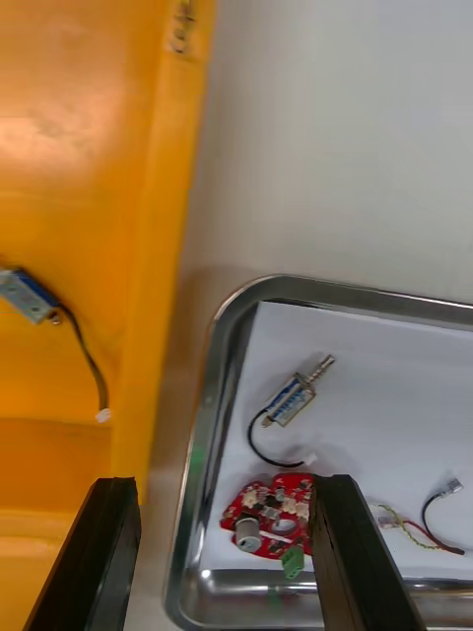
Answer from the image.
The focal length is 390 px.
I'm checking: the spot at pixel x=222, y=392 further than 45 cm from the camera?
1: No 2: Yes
1
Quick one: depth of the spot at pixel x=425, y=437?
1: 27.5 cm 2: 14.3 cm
1
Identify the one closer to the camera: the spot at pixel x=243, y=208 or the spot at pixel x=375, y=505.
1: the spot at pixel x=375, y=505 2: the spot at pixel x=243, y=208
2
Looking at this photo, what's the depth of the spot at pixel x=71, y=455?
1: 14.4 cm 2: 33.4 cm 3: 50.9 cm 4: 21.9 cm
4
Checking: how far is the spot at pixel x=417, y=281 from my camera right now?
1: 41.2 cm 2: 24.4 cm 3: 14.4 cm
2
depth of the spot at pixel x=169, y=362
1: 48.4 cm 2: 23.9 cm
2
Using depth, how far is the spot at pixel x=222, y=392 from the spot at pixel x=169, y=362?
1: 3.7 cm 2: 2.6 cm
1
